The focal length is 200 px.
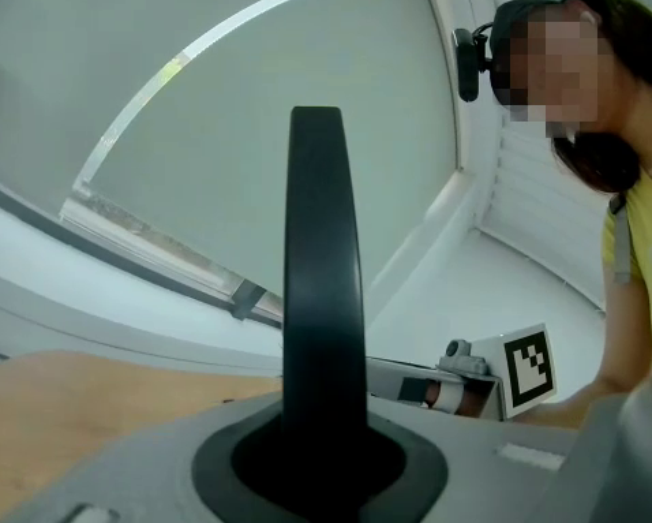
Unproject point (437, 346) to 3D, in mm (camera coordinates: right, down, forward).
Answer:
(1353, 976, 2197)

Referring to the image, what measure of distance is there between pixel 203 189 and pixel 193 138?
0.164 m

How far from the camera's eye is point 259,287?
1.027 metres

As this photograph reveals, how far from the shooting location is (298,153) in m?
0.095

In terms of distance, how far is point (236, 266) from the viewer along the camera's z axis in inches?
32.18

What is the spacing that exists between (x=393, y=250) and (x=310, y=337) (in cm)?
177.7

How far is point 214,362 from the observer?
68.8cm

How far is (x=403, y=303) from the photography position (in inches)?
78.24

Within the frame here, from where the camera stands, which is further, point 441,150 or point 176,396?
point 441,150

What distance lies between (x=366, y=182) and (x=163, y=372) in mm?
1178

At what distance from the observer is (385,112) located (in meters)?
0.952

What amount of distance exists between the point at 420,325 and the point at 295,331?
2.679 meters

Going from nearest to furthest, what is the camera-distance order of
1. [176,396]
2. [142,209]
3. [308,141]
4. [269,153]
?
[308,141], [176,396], [142,209], [269,153]

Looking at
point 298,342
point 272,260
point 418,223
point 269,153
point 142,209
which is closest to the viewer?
point 298,342

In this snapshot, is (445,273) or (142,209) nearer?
(142,209)

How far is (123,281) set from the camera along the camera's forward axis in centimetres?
53.0

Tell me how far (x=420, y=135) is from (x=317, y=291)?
1.574 metres

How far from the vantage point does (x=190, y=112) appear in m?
0.474

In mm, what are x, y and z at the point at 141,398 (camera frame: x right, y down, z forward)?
(-337, 241, 238)

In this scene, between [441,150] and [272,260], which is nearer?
[272,260]

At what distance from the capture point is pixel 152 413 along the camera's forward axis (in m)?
0.231

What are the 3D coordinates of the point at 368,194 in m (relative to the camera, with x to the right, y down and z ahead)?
(0.247, -0.385, 1.170)
